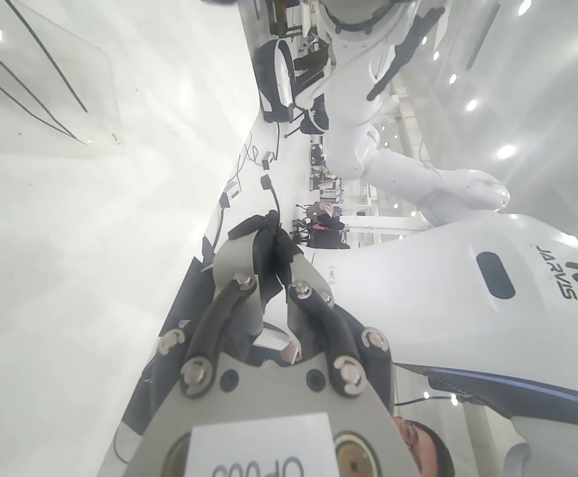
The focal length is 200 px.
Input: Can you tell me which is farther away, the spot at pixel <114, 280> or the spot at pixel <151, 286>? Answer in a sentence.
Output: As for the spot at pixel <114, 280> and the spot at pixel <151, 286>, the farther away is the spot at pixel <151, 286>.
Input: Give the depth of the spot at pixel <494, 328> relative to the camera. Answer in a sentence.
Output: The distance from the camera to the spot at pixel <494, 328> is 25.6 centimetres.
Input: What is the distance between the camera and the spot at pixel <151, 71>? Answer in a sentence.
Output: From the lens, the spot at pixel <151, 71> is about 28.5 centimetres away.
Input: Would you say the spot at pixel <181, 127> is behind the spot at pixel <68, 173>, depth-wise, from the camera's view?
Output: yes
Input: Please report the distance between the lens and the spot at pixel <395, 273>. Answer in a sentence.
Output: The spot at pixel <395, 273> lies at roughly 35.1 centimetres from the camera.
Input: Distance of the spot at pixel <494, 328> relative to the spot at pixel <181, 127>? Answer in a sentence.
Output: The estimated distance from the spot at pixel <494, 328> to the spot at pixel <181, 127> is 53.9 centimetres.
